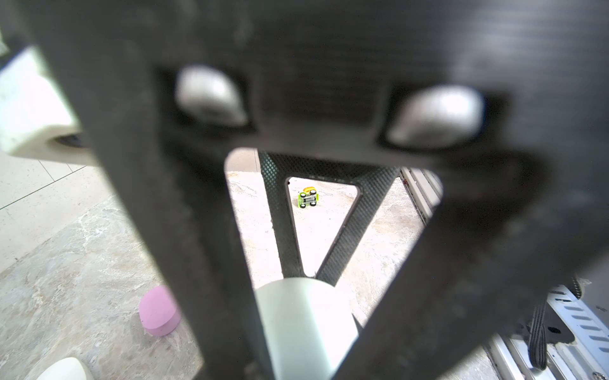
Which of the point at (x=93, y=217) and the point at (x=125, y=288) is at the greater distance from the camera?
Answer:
the point at (x=93, y=217)
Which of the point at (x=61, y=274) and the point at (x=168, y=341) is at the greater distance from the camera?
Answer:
the point at (x=61, y=274)
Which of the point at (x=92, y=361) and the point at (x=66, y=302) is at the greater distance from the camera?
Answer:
the point at (x=66, y=302)
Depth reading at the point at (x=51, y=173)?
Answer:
around 43.6 cm
